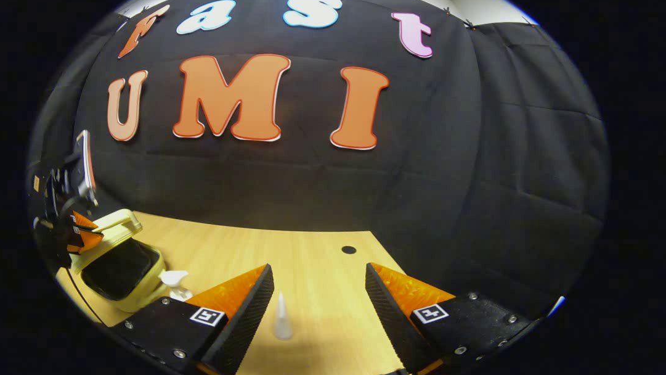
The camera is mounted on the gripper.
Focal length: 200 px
- estimated 3D distance, pixel column 268, row 208 to pixel column 379, row 90: 59.5 cm
- nearer the camera, pixel column 472, row 197 or pixel column 277, row 300: pixel column 277, row 300
- sensor-to-pixel column 249, row 267 distance: 48.5 cm
- depth at pixel column 268, row 208: 66.9 cm
- depth to pixel column 375, row 257: 63.0 cm
